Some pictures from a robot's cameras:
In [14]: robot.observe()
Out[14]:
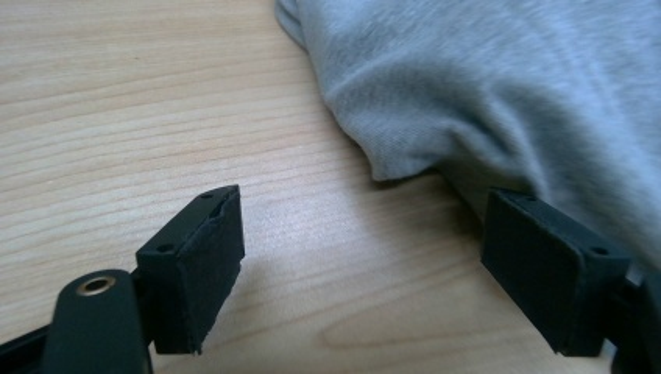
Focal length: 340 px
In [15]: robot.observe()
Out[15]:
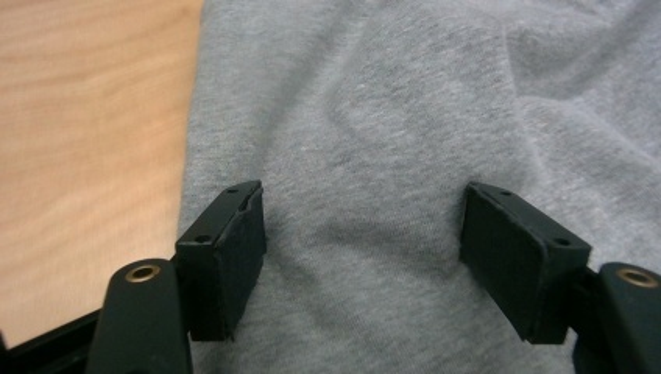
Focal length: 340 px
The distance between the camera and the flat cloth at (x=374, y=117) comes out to 0.11 m.
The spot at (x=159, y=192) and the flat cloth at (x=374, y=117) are 0.08 m apart.
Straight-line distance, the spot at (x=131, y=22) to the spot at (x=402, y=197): 0.17 m.
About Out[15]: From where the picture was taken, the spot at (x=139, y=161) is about 0.13 m away.
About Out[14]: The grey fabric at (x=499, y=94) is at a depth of 0.09 m.
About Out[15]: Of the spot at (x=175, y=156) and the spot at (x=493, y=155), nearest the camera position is the spot at (x=493, y=155).
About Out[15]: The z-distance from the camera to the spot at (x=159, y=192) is 0.12 m.
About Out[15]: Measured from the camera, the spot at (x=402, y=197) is 0.10 m away.
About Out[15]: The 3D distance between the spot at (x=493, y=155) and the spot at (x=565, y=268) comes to 0.04 m.
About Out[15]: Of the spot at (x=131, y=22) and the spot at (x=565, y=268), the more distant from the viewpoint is the spot at (x=131, y=22).
